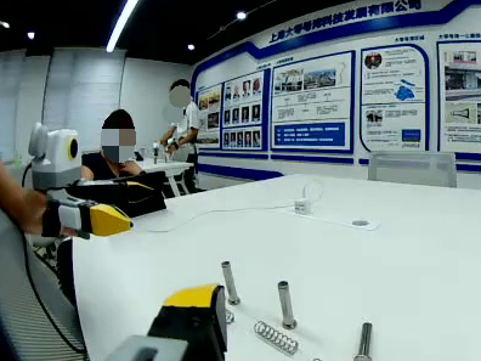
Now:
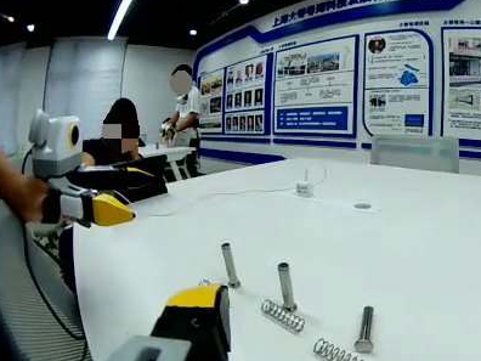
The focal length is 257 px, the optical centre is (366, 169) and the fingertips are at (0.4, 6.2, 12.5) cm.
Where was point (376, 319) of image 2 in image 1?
[375, 334]
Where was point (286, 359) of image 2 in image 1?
out of view
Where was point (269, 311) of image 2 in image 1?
[261, 333]
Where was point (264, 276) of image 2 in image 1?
[263, 294]
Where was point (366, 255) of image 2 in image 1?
[364, 272]
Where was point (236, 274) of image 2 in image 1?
[236, 291]
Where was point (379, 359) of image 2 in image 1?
out of view
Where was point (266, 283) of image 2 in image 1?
[266, 301]
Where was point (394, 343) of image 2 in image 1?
[392, 358]
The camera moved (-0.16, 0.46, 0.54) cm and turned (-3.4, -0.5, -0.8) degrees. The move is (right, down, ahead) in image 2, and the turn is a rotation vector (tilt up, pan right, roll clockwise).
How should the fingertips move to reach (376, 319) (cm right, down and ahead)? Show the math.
In image 1: (375, 334)
Lens distortion: too large to triangulate
Depth by eye ≈ 23.6 cm
Right of the camera ≈ 1.0 cm
Down from the camera ≈ 15.7 cm
From the fingertips = (right, down, depth) - fingertips = (1.0, 15.7, 23.6) - (0.4, 6.2, 12.5) = (0.6, 9.5, 11.1) cm
Would the fingertips close on that exact spot? no
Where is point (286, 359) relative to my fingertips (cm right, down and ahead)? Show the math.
In image 1: out of view, so can't triangulate
Depth by eye ≈ 17.1 cm
Right of the camera ≈ -7.0 cm
Down from the camera ≈ 16.6 cm
From the fingertips = (right, down, depth) - fingertips = (-7.0, 16.6, 17.1) - (0.4, 6.2, 12.5) = (-7.4, 10.4, 4.6) cm
Would the fingertips close on that exact spot? no
